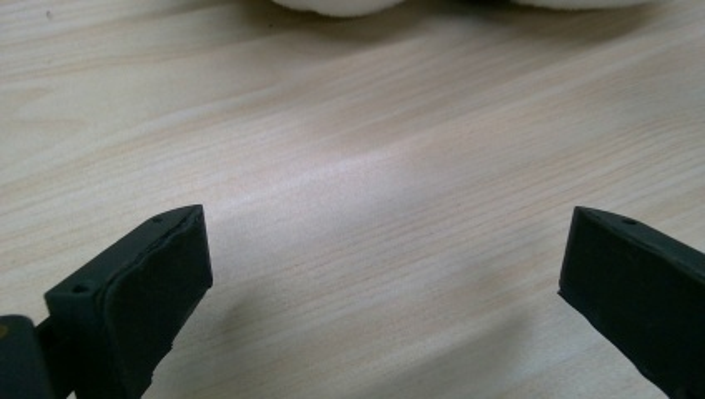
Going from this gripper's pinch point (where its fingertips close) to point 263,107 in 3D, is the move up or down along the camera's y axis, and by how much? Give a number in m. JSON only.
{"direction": "up", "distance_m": 0.037}

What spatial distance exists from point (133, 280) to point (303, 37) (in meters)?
0.124

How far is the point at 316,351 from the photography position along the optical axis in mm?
99

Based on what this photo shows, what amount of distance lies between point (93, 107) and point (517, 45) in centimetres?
17.2

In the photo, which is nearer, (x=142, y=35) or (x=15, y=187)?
(x=15, y=187)

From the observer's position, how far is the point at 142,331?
0.206 feet

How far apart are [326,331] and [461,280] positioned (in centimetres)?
4.3

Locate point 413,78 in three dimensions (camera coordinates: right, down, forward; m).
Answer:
(0.024, -0.048, 0.143)

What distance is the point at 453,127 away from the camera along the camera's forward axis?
133 mm

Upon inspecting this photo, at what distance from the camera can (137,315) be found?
62 millimetres

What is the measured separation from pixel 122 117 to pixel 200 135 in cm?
3.2

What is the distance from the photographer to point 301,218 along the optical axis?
116 millimetres

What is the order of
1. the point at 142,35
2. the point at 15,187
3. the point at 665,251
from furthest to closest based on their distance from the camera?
1. the point at 142,35
2. the point at 15,187
3. the point at 665,251

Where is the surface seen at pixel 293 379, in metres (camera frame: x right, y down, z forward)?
(-0.016, 0.048, 0.096)

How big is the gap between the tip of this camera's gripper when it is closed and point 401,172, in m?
0.019

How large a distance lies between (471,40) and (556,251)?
95 millimetres

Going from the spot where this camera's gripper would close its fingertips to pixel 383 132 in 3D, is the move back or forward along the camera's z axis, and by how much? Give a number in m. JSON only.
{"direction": "forward", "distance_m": 0.020}

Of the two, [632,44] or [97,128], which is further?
[632,44]

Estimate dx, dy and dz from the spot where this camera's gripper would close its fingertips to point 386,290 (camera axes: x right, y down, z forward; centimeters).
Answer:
(0.0, 2.5, -0.5)

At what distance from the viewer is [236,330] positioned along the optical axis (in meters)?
0.101

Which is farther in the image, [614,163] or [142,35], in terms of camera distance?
[142,35]

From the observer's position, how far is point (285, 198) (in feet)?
0.391

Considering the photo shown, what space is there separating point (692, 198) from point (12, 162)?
234 mm

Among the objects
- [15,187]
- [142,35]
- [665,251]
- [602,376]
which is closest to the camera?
[665,251]

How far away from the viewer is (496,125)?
134 millimetres

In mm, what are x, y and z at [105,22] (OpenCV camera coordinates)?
(-107, -77, 155)

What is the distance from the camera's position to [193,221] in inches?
3.15
